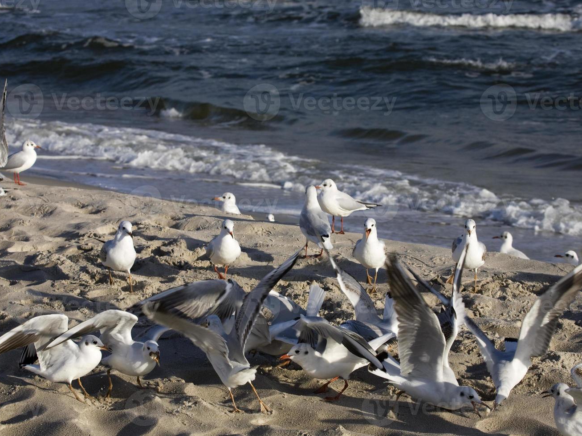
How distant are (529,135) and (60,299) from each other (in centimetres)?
876

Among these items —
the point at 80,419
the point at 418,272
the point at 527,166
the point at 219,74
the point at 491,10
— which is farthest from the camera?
the point at 491,10

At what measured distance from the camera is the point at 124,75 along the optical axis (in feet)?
57.7

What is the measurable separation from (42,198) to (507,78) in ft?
34.1

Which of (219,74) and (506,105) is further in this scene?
(219,74)

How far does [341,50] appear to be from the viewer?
697 inches

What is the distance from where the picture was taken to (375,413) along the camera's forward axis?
3.79 m

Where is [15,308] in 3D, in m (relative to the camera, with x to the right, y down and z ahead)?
(-1.89, 0.62, 4.73)

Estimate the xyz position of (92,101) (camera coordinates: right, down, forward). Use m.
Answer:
(-4.52, -2.66, 15.74)

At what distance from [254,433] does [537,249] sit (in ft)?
15.4

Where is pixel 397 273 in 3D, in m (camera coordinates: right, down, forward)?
(0.54, 0.28, 3.50)

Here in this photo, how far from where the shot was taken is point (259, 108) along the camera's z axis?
13.9 m

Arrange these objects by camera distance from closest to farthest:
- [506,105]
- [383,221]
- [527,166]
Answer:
[383,221]
[527,166]
[506,105]

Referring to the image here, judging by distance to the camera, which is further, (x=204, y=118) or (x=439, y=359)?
(x=204, y=118)

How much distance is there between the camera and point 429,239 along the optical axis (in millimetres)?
7376

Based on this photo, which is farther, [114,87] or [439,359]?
[114,87]

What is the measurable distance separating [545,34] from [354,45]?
514 cm

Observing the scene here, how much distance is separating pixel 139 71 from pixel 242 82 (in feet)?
10.4

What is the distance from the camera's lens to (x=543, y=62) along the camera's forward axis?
1546cm

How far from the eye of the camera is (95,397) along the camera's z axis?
3.84 m

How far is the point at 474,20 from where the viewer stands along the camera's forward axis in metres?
20.0

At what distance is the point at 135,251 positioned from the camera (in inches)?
225

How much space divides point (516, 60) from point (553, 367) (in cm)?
1288
